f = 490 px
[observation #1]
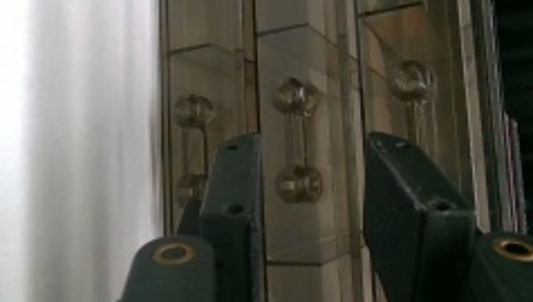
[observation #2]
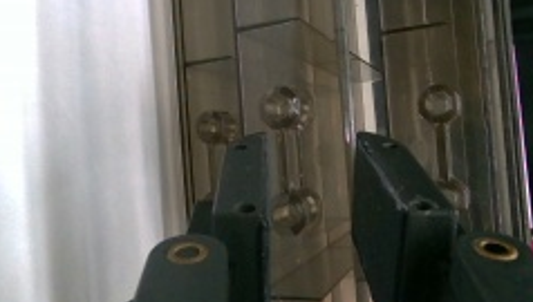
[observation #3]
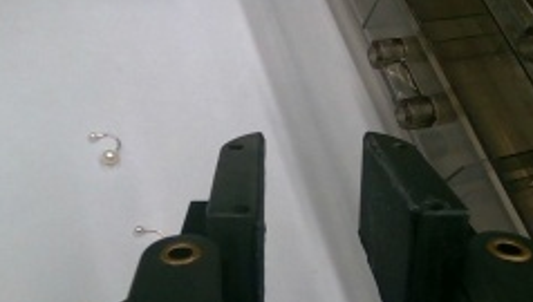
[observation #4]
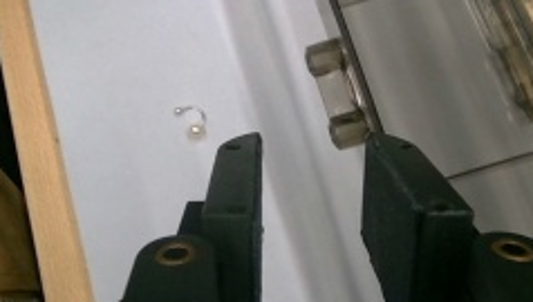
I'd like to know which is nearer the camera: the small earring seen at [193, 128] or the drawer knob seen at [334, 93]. the drawer knob
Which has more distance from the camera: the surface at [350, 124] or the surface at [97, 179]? the surface at [97, 179]
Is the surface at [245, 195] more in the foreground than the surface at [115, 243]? yes
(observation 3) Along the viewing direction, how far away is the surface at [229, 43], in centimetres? about 22.7 cm
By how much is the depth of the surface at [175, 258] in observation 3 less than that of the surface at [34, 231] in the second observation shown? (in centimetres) 4.4 cm
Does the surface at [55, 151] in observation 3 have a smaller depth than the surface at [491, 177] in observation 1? no
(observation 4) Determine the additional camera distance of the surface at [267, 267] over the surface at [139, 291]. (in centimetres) about 12.3 cm
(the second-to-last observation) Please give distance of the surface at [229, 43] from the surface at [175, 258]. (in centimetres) about 16.9 cm
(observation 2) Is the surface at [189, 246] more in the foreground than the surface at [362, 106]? yes
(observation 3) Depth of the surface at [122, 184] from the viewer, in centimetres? about 18.9 cm
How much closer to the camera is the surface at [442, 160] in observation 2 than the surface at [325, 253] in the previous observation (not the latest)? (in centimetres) 6.0 cm
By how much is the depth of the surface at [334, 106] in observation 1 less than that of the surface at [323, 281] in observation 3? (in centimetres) 5.1 cm
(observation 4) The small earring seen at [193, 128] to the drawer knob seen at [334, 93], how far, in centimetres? about 6.9 cm
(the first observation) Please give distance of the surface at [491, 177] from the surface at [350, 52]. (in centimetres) about 5.3 cm
